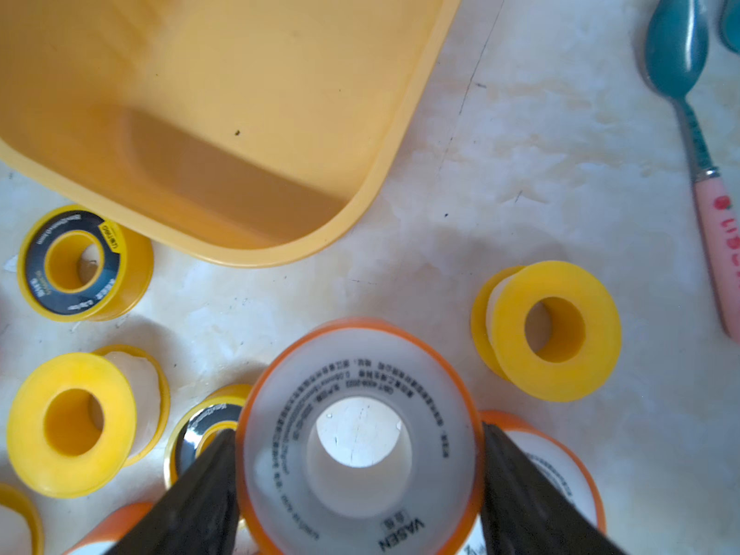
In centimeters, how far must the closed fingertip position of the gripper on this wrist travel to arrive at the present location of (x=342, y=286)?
8.4

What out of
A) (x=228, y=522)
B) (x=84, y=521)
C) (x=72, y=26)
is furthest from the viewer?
(x=84, y=521)

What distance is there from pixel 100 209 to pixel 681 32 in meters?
0.280

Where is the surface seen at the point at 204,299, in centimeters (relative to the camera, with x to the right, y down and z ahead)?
(-8.9, 1.1, 16.4)

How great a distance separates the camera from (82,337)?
160 mm

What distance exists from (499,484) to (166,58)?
244 millimetres

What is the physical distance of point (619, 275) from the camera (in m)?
0.173

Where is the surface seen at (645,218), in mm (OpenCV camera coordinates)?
(151, -30, 176)

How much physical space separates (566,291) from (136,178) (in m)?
0.225

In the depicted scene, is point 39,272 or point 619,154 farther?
point 619,154

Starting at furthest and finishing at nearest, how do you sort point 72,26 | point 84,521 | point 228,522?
point 84,521 → point 72,26 → point 228,522

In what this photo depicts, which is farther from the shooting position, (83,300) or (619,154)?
(619,154)

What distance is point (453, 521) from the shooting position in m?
0.095

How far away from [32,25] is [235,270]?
0.123m

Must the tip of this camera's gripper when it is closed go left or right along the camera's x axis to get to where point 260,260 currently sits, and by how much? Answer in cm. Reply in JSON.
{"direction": "left", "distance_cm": 3.3}

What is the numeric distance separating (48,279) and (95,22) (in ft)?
0.390

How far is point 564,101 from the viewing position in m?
0.179

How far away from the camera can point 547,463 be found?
14.2 centimetres

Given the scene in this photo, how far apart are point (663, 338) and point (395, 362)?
0.536 feet

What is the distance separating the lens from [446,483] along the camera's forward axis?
98 millimetres

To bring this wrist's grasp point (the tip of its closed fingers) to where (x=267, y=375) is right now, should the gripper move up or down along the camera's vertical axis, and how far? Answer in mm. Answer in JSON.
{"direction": "up", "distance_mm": 20}

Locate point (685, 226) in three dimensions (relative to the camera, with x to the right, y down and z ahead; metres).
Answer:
(0.172, -0.026, 0.176)

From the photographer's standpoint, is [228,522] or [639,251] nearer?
[228,522]

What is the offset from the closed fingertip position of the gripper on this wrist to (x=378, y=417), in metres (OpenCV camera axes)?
(0.007, 0.019, 0.066)

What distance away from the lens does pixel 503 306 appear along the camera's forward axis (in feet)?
0.471

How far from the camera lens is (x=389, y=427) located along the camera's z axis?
6.40 inches

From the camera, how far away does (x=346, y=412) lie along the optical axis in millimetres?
162
